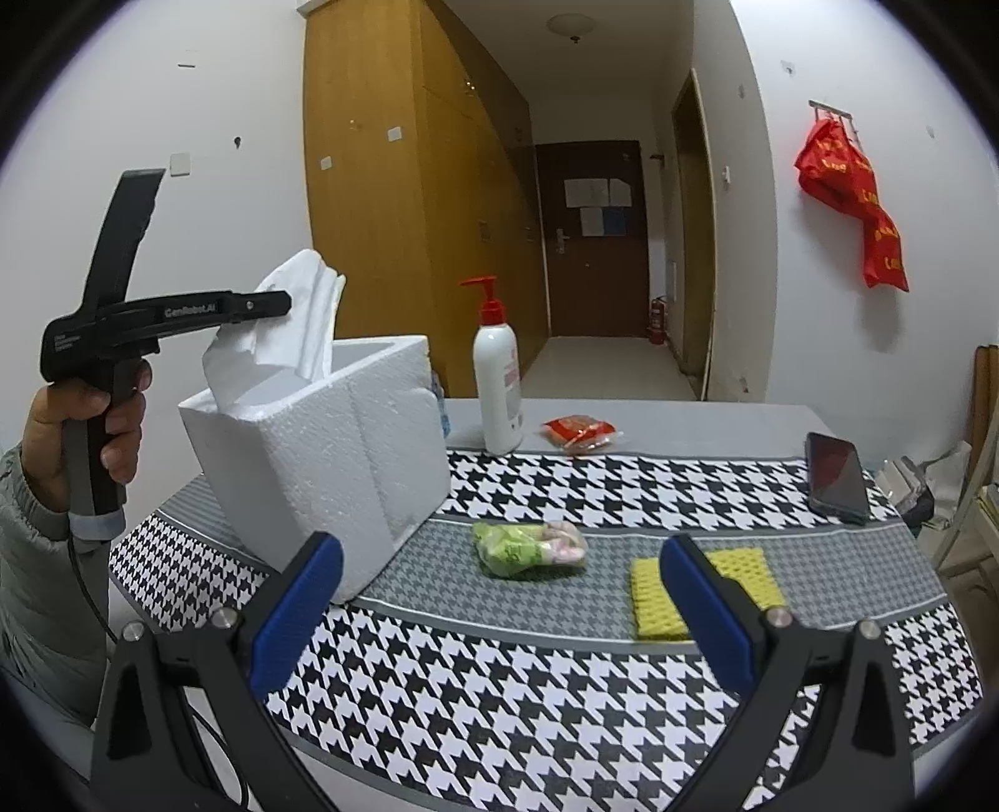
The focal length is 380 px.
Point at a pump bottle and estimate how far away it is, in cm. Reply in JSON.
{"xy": [498, 381], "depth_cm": 40.5}
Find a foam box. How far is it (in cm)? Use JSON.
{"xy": [325, 438], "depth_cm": 22.8}
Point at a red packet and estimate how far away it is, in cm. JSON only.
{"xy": [581, 433], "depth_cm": 42.1}
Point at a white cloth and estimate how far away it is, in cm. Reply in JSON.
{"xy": [294, 325], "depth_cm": 24.3}
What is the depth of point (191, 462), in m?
0.976
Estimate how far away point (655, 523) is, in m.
0.309
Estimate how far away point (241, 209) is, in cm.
103.3
